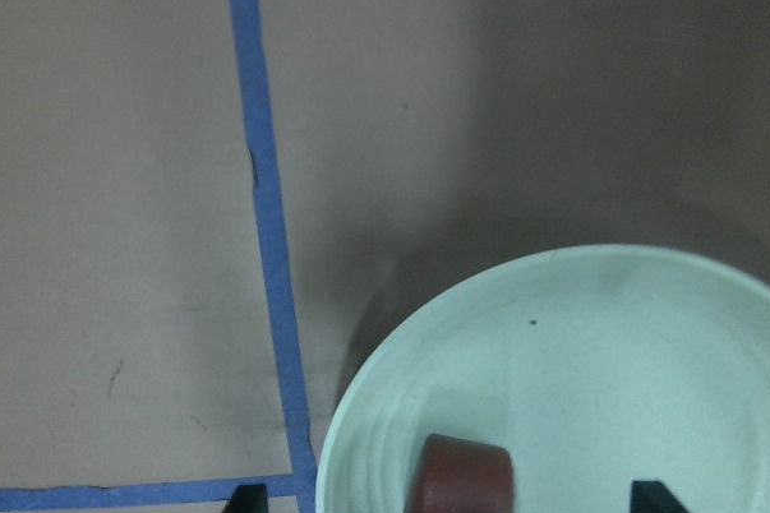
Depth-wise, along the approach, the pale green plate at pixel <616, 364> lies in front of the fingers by 66 millimeters.
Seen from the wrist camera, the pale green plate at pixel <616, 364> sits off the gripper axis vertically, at 20 millimeters up.
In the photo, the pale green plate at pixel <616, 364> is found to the right of the gripper.
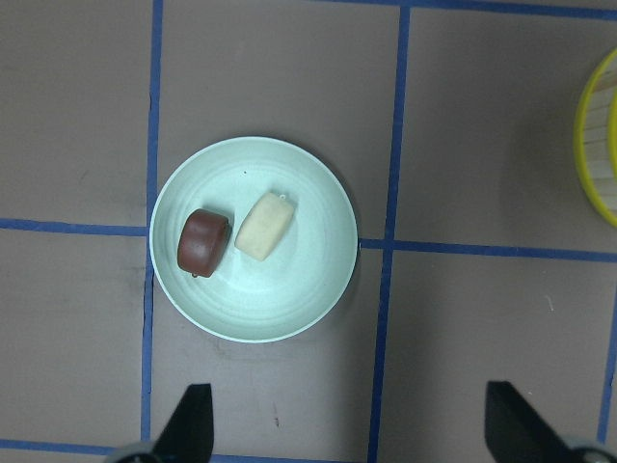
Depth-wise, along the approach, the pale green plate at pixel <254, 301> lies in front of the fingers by 295 millimeters.
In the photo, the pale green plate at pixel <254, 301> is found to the left of the gripper.
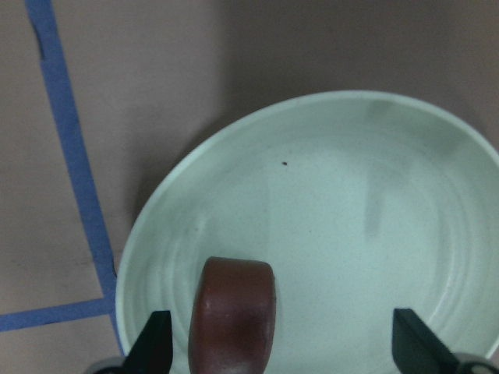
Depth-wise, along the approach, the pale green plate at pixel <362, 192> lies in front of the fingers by 25 millimeters.
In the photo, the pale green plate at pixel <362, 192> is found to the right of the gripper.
